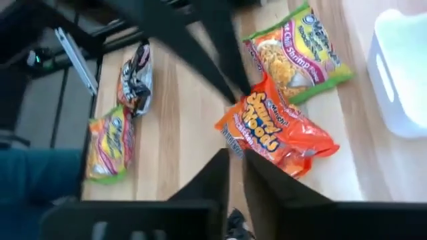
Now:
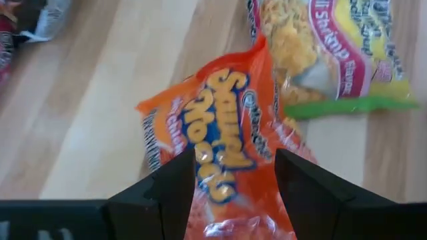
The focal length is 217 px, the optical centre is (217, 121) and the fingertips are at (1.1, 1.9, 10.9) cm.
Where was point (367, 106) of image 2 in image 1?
[332, 83]
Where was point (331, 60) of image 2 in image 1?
[302, 70]
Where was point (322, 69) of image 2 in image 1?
[299, 75]
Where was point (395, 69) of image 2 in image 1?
[335, 62]
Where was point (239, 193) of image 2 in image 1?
[280, 142]
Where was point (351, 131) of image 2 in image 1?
[330, 98]
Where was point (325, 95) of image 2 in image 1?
[307, 87]
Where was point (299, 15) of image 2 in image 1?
[279, 53]
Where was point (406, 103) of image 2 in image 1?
[350, 75]
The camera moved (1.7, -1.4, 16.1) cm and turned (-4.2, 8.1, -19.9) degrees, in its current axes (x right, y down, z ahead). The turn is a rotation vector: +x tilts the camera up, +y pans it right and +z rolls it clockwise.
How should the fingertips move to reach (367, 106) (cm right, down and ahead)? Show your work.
Same point in image 1: (332, 83)
Lens distortion: small
Corrected for the turn = (332, 83) rotated by (4.2, -8.1, 19.9) degrees = (305, 104)
Disparity in x = 305 - 367 = -62 px
Pixels from centre = 305 - 217 = 88 px
Depth = (focal length × move right - pixels from centre × move ahead) / disparity = (217 × 1.7 - 88 × 16.1) / (-62) = (368.9 - 1416.8) / (-62) = -1047.9 / (-62) = 16.9 cm
Right of the camera ≈ 11.9 cm
Down from the camera ≈ -1.2 cm
Offset = (right, down, depth) - fingertips = (11.9, -1.2, 16.9) - (1.1, 1.9, 10.9) = (10.8, -3.1, 6.0) cm
Between the fingers? no
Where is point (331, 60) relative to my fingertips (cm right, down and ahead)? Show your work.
Same point in image 1: (302, 70)
Lens distortion: small
Corrected for the turn = (302, 70) rotated by (4.2, -8.1, 19.9) degrees = (284, 82)
Disparity in x = 284 - 331 = -47 px
Pixels from centre = 284 - 217 = 67 px
Depth = (focal length × move right - pixels from centre × move ahead) / disparity = (217 × 1.7 - 67 × 16.1) / (-47) = (368.9 - 1078.7) / (-47) = -709.8 / (-47) = 15.1 cm
Right of the camera = (x - centre x) × depth / focal length = (331 - 217) × 15.1 / 217 = 7.9 cm
Down from the camera = (y - centre y) × depth / focal length = (60 - 121) × 15.1 / 217 = -4.2 cm
Offset = (right, down, depth) - fingertips = (7.9, -4.2, 15.1) - (1.1, 1.9, 10.9) = (6.8, -6.1, 4.2) cm
Between the fingers? no
